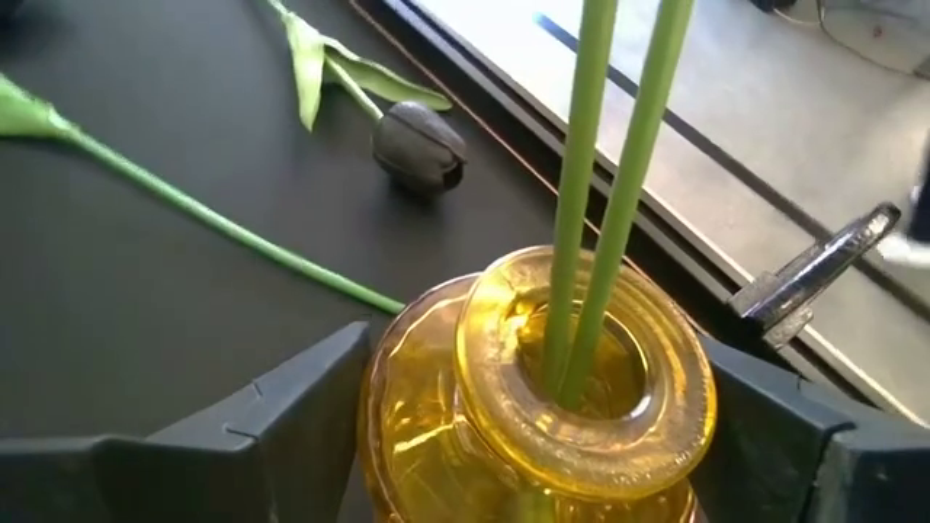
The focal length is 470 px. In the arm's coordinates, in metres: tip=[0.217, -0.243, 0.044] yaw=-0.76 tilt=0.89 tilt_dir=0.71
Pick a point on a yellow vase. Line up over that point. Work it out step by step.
Yellow vase: pixel (547, 440)
Where the gripper would land: (519, 340)
Offset right in the picture ≈ -0.004 m
Offset up in the picture ≈ -0.027 m
Picture right, in the arm's axes = (cos(yaw), sin(yaw)) = (cos(-0.76), sin(-0.76)) = (0.725, -0.689)
Picture up, in the arm's axes = (-sin(yaw), cos(yaw)) = (0.689, 0.725)
Move = offset right × picture right + offset up × picture up = -0.004 × (0.725, -0.689) + (-0.027) × (0.689, 0.725) = (-0.022, -0.017) m
Goal = tip + move = (0.217, -0.243) + (-0.022, -0.017) = (0.195, -0.260) m
Distance to move = √((-0.022)² + (-0.017)²) = 0.028 m
Lined up before the move (within 0.02 m)? 0.028 ≥ 0.02, so no
